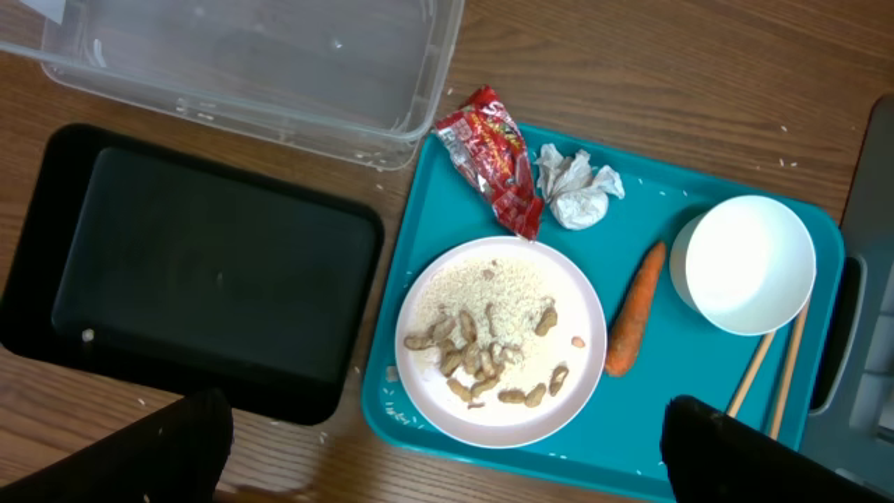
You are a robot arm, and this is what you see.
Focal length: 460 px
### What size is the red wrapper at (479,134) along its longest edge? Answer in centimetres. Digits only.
12.1

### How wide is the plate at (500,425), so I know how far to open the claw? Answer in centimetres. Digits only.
18.6

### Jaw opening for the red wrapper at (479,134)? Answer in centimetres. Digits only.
5.5

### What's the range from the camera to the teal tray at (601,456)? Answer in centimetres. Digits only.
42.5

